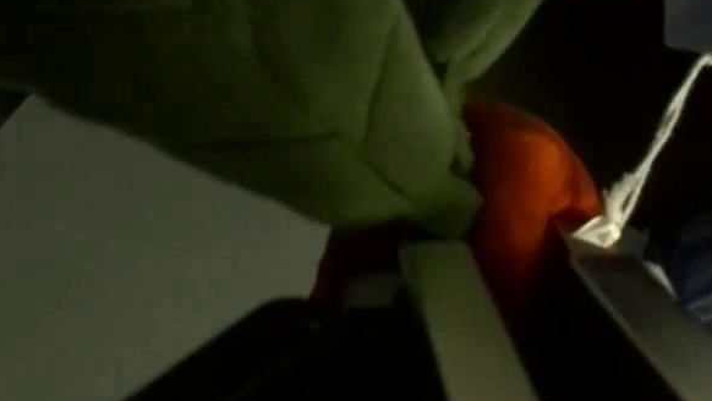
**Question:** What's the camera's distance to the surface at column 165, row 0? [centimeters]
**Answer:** 11.2 centimeters

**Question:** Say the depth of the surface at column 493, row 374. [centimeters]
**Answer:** 10.2 centimeters

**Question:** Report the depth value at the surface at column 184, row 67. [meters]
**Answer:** 0.116 meters

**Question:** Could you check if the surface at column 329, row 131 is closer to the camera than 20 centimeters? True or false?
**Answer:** true

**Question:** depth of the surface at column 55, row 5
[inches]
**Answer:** 4.5 inches

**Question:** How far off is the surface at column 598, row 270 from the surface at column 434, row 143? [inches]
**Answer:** 1.3 inches

